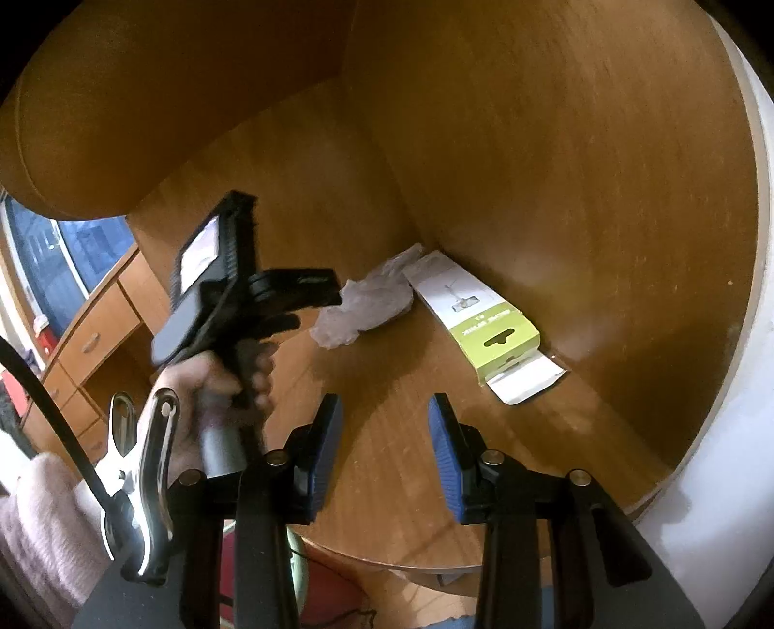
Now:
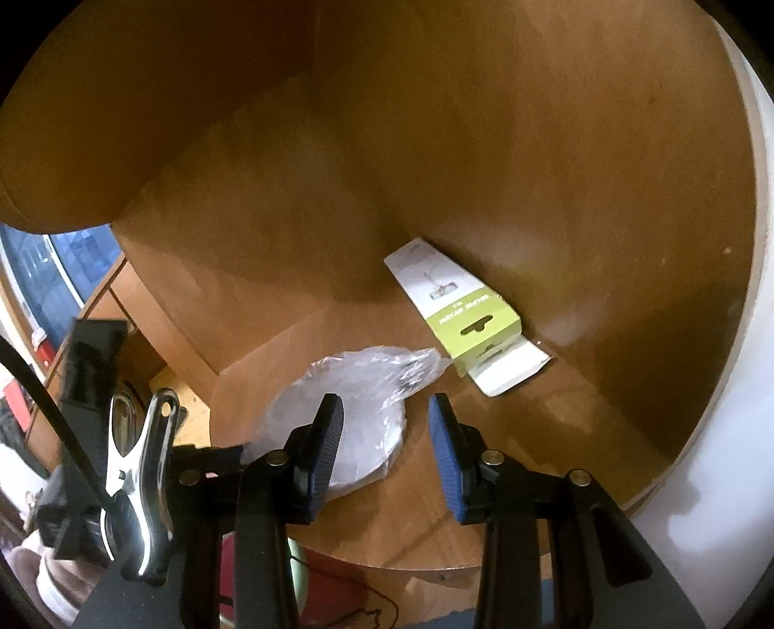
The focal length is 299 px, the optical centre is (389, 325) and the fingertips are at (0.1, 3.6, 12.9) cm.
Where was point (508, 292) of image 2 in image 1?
[527, 308]
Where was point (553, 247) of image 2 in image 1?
[574, 269]
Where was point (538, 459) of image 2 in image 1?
[543, 462]
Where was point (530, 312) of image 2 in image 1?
[547, 328]
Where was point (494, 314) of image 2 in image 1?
[515, 328]
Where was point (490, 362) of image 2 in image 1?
[508, 372]
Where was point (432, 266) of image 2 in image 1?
[452, 279]
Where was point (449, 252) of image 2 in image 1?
[468, 266]
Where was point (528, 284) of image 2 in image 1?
[546, 301]
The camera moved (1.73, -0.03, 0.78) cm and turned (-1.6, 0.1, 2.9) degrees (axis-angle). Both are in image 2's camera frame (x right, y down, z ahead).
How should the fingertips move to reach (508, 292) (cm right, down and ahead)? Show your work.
Match in image 1: (527, 308)
Lens distortion: too large to triangulate
Depth by eye ~ 20.4 cm
Right of the camera ~ 8.7 cm
Down from the camera ~ -2.4 cm
From the fingertips = (right, down, depth) - fingertips = (8.7, -2.4, 20.4) - (0.1, 3.6, 12.9) = (8.6, -6.0, 7.5) cm
If I closed now, would that point be between the fingertips? no
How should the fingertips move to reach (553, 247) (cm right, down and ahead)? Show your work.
Match in image 1: (574, 269)
Lens distortion: too large to triangulate
Depth by eye ~ 12.6 cm
Right of the camera ~ 8.0 cm
Down from the camera ~ -3.8 cm
From the fingertips = (right, down, depth) - fingertips = (8.0, -3.8, 12.6) - (0.1, 3.6, 12.9) = (7.9, -7.4, -0.3) cm
If I closed now, would that point be between the fingertips? no
